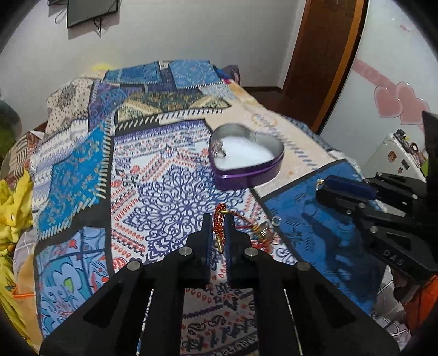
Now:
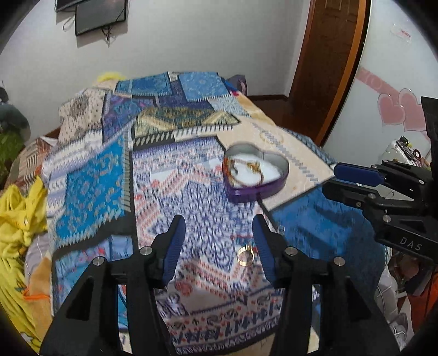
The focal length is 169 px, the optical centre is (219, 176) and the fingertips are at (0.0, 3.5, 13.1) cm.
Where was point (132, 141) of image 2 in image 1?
[114, 126]
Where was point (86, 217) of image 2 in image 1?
[64, 208]
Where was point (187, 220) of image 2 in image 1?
[168, 208]
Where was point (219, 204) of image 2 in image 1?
[205, 191]
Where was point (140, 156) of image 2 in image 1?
[121, 141]
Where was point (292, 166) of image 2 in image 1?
[287, 150]
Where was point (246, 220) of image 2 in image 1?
[235, 209]
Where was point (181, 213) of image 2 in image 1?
[161, 201]
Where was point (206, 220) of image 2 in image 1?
[189, 209]
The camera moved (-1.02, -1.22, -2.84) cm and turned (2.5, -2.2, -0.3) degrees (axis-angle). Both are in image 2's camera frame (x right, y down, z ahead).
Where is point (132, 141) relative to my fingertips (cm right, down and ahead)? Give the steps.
In image 1: (114, 126)
Lens distortion: too large to triangulate
Depth by eye: about 29.3 cm
Right of the camera: about -17.0 cm
Down from the camera: about -6.8 cm
From the fingertips = (right, down, depth) - fingertips = (-17.0, -6.8, 29.3) - (0.0, 3.5, 13.1) = (-17.0, -10.3, 16.2) cm
If I closed now, would that point be between the fingertips? no
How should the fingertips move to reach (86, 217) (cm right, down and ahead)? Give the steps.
In image 1: (64, 208)
Lens distortion: too large to triangulate
Depth by eye: about 19.5 cm
Right of the camera: about -20.7 cm
Down from the camera: about 6.4 cm
From the fingertips = (right, down, depth) - fingertips = (-20.7, 6.4, 19.5) - (0.0, 3.5, 13.1) = (-20.7, 2.9, 6.4) cm
If I closed now, would that point be between the fingertips? no
